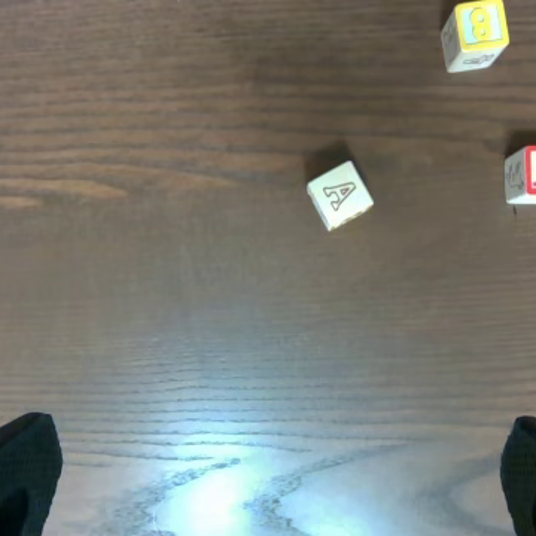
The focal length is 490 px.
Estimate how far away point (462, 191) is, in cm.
31.8
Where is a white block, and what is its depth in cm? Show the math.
Location: (337, 191)
Endpoints: (328, 173), (351, 218)
Size in the image = √((351 - 328)² + (218 - 173)²) = 51 px
Physical size ≈ 3.1 cm
Distance = focal length × physical size / size in the image = 490 × 3.1 / 51 = 29.8 cm
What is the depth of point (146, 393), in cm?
32.2
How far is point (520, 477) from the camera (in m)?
0.089
